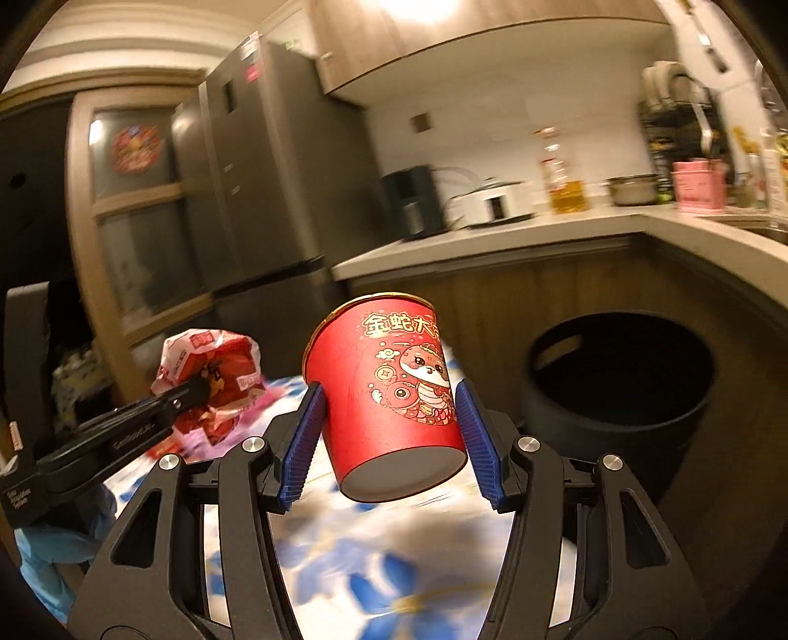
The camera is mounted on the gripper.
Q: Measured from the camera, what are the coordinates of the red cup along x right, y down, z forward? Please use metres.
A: 0.001, 0.042, 0.096
